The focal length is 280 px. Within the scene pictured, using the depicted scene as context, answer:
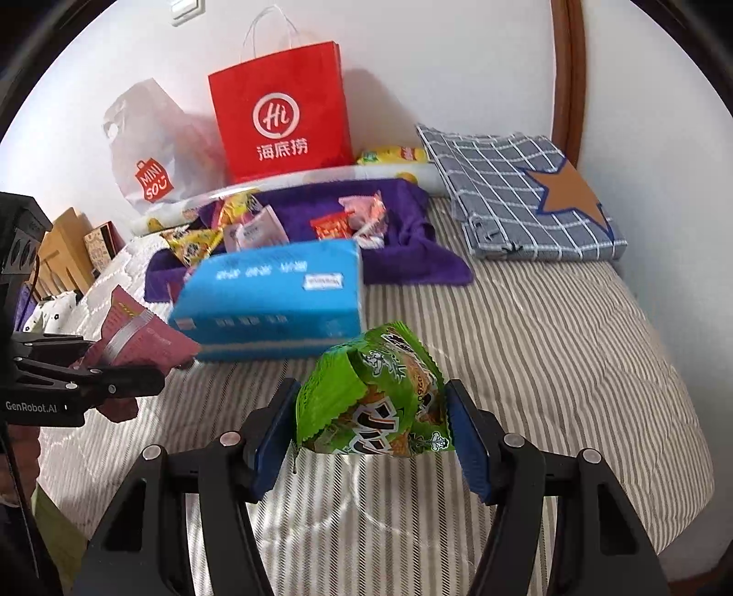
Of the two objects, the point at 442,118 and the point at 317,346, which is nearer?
the point at 317,346

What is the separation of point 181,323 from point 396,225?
25.7 centimetres

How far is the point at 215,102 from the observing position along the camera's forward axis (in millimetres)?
332

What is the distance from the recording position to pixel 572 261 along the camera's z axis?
0.29 meters

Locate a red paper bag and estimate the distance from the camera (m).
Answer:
(279, 119), 0.373 m

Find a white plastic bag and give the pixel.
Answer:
(146, 151)

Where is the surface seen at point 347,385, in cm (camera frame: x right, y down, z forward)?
(-0.8, 2.3, 8.5)

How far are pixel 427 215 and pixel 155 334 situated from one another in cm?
35.8

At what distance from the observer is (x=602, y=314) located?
0.757ft

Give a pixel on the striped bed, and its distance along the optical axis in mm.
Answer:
(526, 330), 224 mm

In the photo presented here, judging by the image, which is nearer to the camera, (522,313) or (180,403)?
(180,403)

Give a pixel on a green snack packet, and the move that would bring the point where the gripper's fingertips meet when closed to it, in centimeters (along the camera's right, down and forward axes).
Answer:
(376, 399), offset (0.0, -0.8, -4.0)

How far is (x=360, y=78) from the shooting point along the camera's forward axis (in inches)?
16.15

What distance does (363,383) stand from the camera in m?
0.09

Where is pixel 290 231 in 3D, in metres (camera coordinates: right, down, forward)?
(-0.109, -0.108, 0.357)

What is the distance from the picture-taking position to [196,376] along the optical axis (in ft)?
0.68

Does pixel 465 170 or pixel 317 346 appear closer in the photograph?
pixel 317 346

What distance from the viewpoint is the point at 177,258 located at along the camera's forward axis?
1.028ft

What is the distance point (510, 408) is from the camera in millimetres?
175

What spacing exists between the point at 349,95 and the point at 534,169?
0.38 m

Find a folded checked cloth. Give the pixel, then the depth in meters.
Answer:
(522, 196), 0.341 meters

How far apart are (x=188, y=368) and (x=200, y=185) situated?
40.2 centimetres
